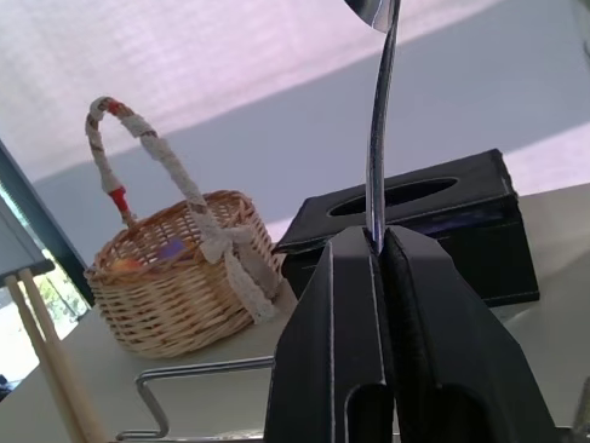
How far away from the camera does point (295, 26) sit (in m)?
0.650

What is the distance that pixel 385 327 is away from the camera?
66 millimetres

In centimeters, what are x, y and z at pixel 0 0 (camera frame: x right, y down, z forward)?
(-48.3, -36.3, 77.0)

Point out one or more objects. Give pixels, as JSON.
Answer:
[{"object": "shiny metal spoon", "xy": [370, 27]}]

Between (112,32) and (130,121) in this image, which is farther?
(112,32)

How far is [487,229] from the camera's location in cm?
35.7

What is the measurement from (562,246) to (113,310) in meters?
0.406

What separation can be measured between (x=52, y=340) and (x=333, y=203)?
0.290 metres

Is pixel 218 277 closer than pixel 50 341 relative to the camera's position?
No

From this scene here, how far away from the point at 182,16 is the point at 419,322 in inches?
28.66

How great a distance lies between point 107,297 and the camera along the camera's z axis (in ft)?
1.493

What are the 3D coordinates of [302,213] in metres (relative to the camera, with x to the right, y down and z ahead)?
(0.007, -0.008, 0.466)

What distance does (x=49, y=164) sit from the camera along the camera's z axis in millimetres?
912

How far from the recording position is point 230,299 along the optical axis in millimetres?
467

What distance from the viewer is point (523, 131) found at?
63.6 centimetres

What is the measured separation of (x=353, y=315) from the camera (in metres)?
0.068

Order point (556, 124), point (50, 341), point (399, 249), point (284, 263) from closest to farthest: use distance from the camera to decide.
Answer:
point (399, 249) < point (50, 341) < point (284, 263) < point (556, 124)

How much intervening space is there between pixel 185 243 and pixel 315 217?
0.704ft
